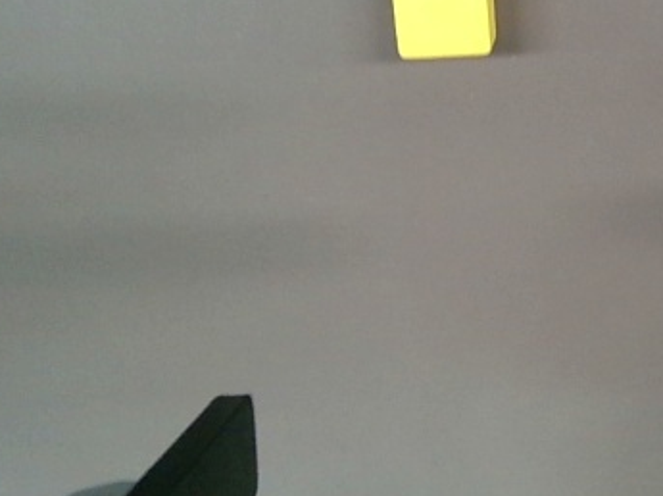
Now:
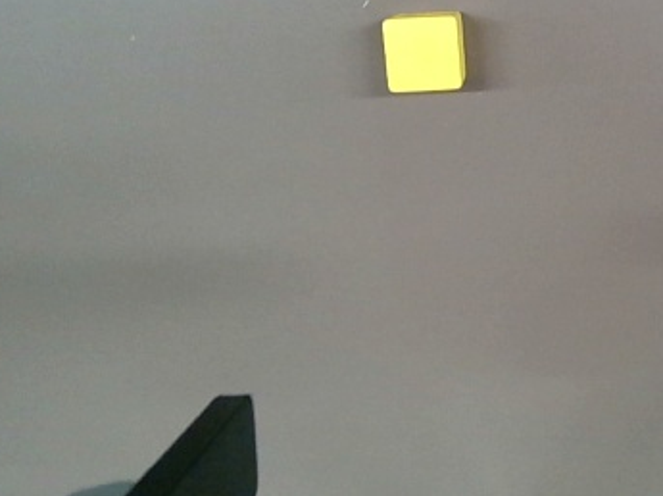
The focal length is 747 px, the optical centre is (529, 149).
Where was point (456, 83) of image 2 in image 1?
[484, 46]
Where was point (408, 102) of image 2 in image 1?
[423, 70]
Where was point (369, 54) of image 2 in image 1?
[376, 10]
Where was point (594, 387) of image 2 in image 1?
[646, 406]
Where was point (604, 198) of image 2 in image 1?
out of view
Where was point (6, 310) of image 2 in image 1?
out of view
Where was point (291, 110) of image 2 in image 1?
[282, 78]
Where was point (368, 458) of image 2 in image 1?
[381, 479]
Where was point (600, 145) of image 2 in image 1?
[661, 122]
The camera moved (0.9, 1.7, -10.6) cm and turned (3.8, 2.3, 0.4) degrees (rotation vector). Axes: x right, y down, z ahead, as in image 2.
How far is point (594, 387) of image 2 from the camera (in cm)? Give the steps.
Same point in image 1: (646, 406)
Lens distortion: small
With the camera's turn undone = (646, 406) rotated by (-3.8, -2.3, -0.4) degrees = (620, 460)
Disparity in y = 460 − 387 = 73 px
Pixels from centre = 460 − 149 = 311 px
Depth = (focal length × move down − pixels from centre × move ahead) / disparity = (747 × 1.7 − 311 × (-10.6)) / 73 = (1269.9 − (-3296.6)) / 73 = 4566.5 / 73 = 62.6 cm
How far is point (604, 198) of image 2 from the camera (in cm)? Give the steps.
Same point in image 1: out of view, so can't triangulate
Depth ≈ 57.6 cm
